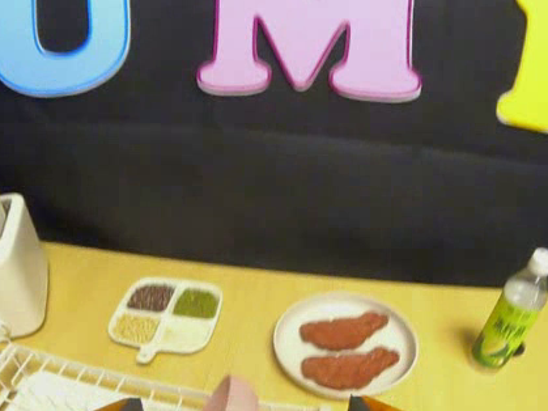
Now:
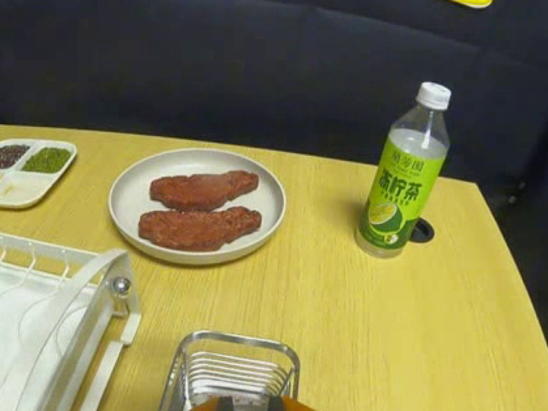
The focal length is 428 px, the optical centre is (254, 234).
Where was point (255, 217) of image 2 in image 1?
[395, 356]
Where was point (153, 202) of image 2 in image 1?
[306, 345]
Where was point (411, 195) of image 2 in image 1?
[518, 333]
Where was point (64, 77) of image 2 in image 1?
[189, 210]
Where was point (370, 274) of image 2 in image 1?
[483, 390]
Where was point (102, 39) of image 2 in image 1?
[228, 178]
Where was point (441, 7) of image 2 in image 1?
[525, 136]
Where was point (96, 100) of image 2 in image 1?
[220, 231]
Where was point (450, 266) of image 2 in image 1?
[538, 372]
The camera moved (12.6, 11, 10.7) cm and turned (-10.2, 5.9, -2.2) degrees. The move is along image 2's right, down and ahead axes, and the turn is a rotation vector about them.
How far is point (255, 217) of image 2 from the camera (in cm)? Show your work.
In image 1: (395, 356)
Lens distortion: too large to triangulate
Estimated depth ~ 45.0 cm
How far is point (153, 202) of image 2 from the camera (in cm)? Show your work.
In image 1: (306, 345)
Lens distortion: too large to triangulate
Estimated depth ~ 48.5 cm
